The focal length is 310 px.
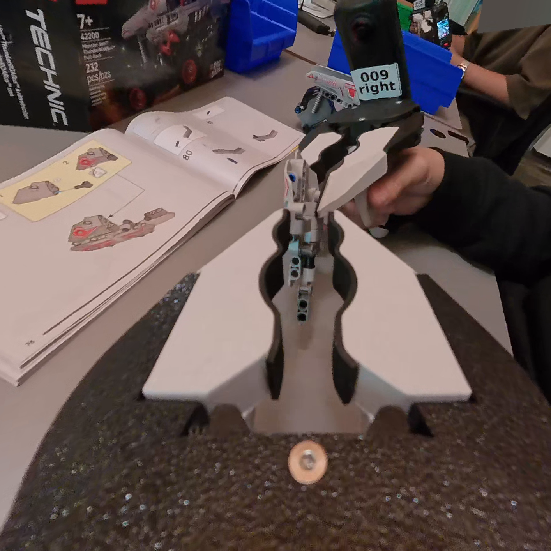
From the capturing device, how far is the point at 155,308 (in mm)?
89

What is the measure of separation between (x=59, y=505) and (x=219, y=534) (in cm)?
2.7

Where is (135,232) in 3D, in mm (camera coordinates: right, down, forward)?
(-101, -34, 241)

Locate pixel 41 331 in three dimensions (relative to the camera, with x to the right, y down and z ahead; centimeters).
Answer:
(-12.3, 2.8, 18.7)

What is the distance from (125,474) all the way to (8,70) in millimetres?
330

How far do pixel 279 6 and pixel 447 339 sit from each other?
0.722m

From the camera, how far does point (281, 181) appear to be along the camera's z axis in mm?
337

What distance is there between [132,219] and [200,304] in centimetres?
18.6

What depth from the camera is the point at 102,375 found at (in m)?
0.074

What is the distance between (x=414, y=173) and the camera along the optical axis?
230 millimetres

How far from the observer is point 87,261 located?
22.0cm

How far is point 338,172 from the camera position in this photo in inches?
7.23

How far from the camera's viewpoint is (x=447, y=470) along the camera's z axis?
0.162ft

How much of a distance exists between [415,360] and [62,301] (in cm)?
20.2

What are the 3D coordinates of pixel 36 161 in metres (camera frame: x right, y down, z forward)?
(-0.189, -0.094, 0.267)

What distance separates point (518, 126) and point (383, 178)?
1.151m

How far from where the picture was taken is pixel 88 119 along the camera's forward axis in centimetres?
29.6

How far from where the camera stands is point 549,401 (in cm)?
23.4
